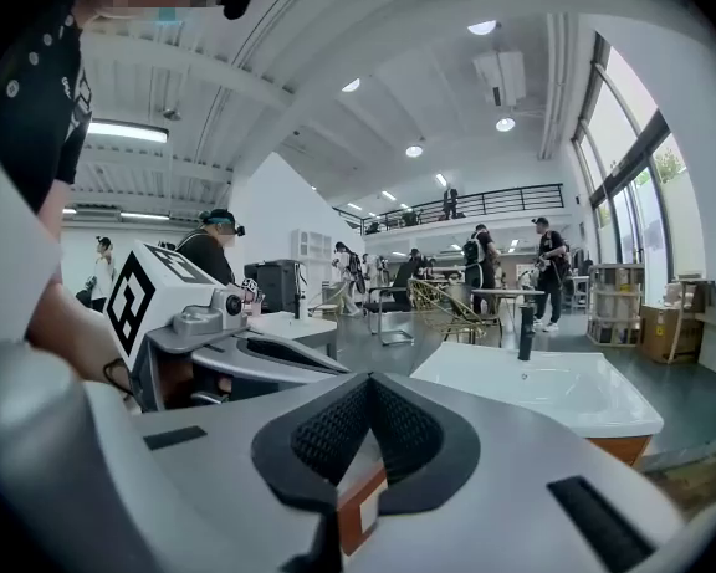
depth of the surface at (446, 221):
571 cm
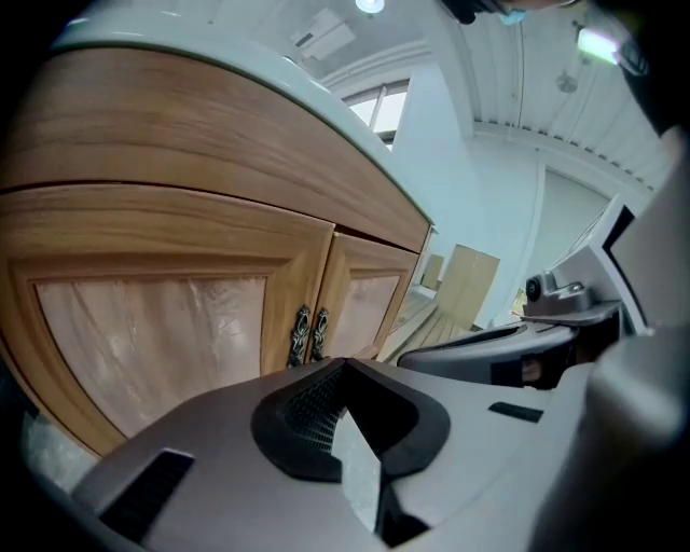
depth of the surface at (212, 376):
11 cm
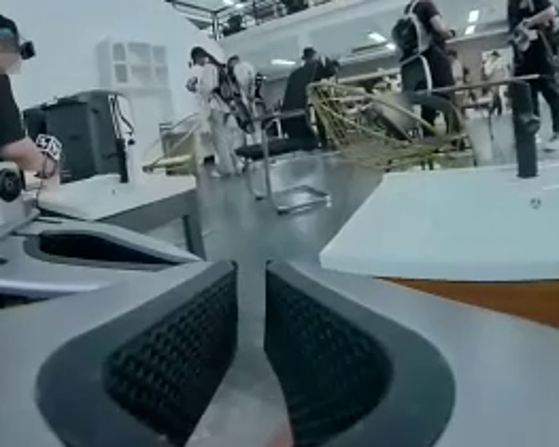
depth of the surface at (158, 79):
398 cm
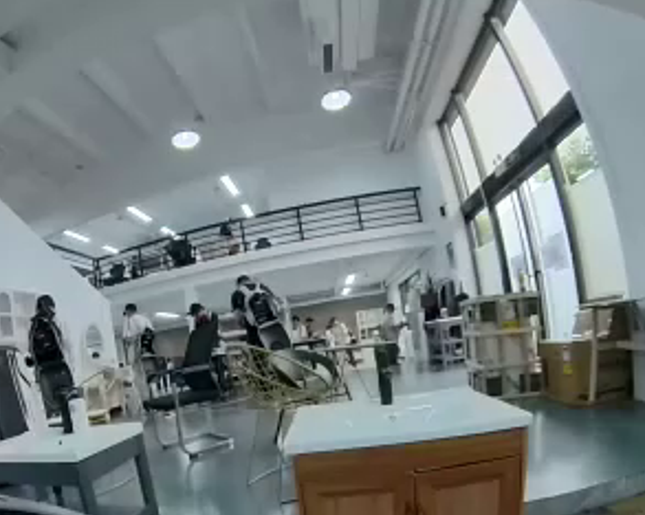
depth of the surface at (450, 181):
623 cm
